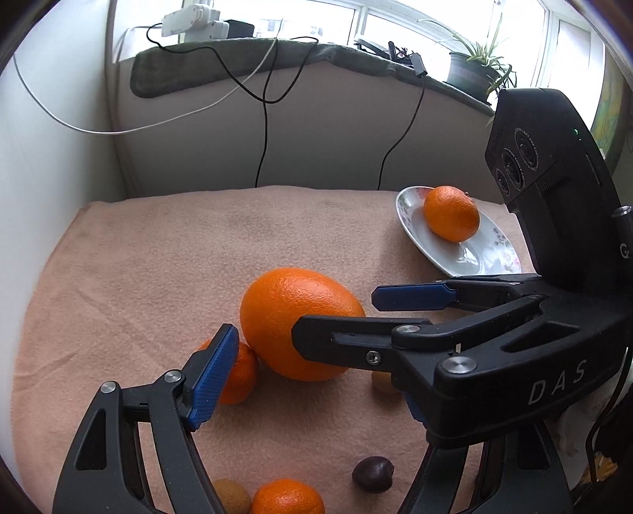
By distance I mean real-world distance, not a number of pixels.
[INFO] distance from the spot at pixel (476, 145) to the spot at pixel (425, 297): 0.558 metres.
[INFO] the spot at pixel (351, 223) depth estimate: 0.262 metres.
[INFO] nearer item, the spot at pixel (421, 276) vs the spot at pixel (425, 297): The spot at pixel (425, 297).
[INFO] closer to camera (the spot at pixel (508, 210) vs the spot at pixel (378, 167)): The spot at pixel (508, 210).
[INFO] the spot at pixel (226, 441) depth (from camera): 0.109 metres.
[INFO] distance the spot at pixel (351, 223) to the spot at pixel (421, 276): 0.094 metres.
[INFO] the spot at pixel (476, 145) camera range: 0.455 metres.
